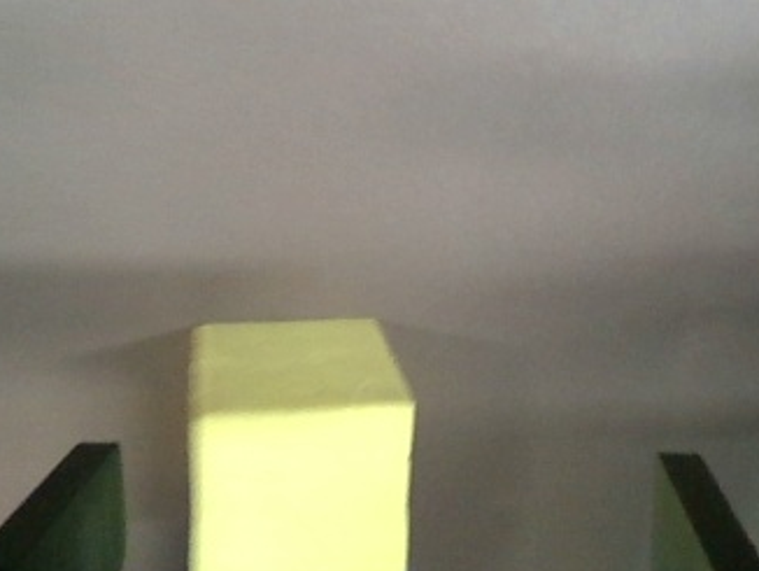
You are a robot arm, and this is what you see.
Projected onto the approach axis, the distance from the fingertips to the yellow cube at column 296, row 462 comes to 7 cm.
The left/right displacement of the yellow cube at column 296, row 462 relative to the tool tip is 3 cm left.
